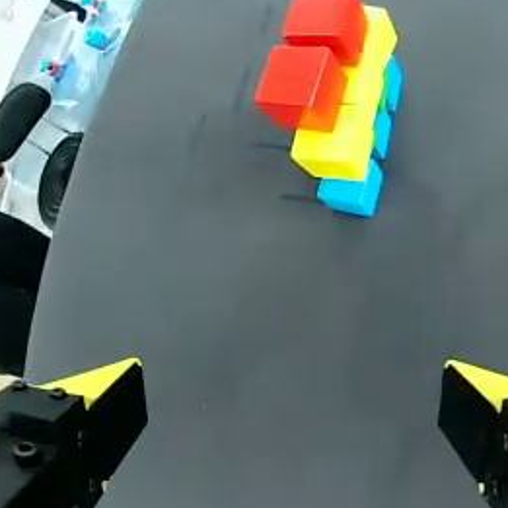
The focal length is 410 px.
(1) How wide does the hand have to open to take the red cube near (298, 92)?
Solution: 3.7 cm
